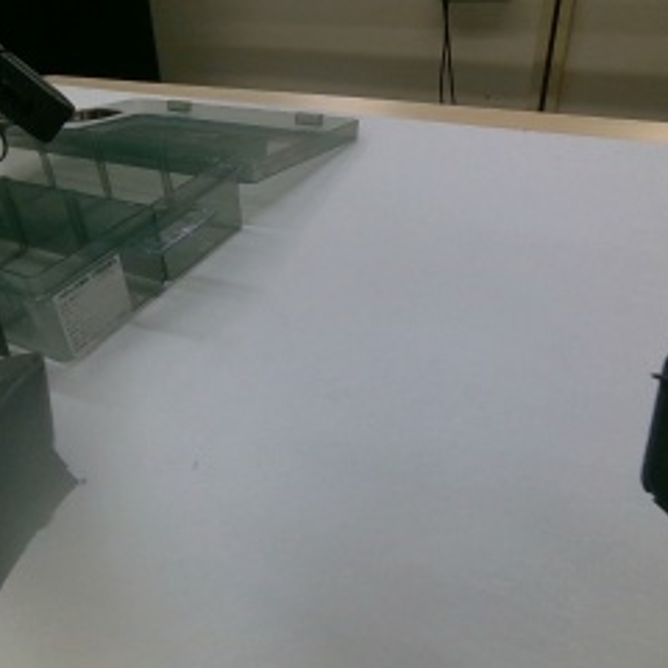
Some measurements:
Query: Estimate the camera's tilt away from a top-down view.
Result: 52°
